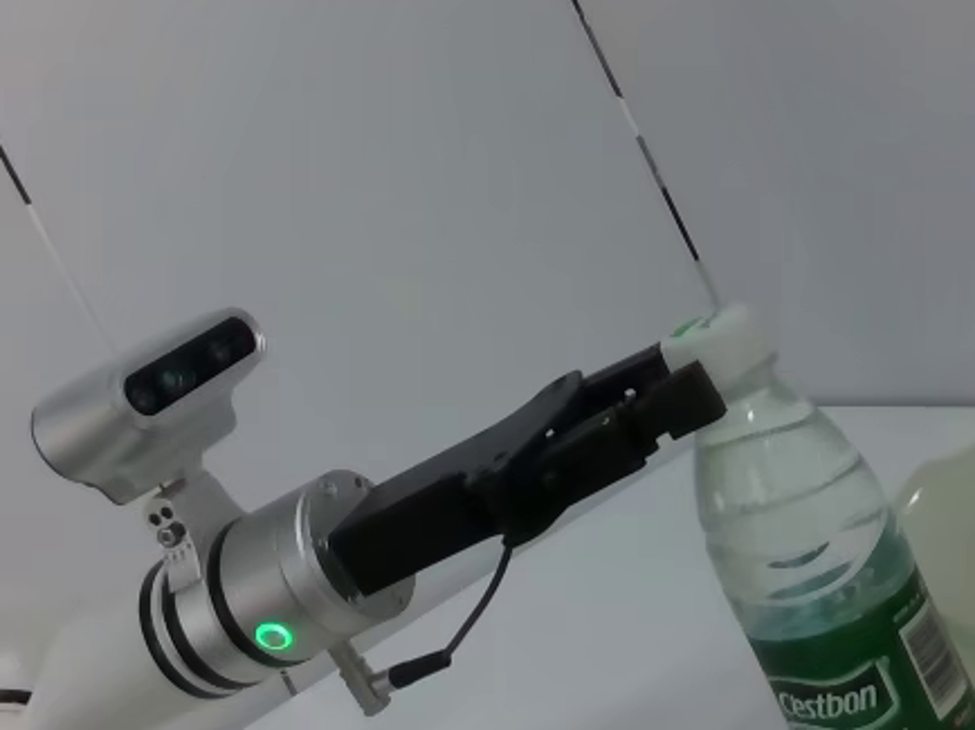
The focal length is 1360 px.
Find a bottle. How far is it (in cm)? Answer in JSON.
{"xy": [807, 551], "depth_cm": 42.3}
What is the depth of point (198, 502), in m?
0.486
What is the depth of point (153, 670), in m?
0.473
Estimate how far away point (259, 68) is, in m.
0.912
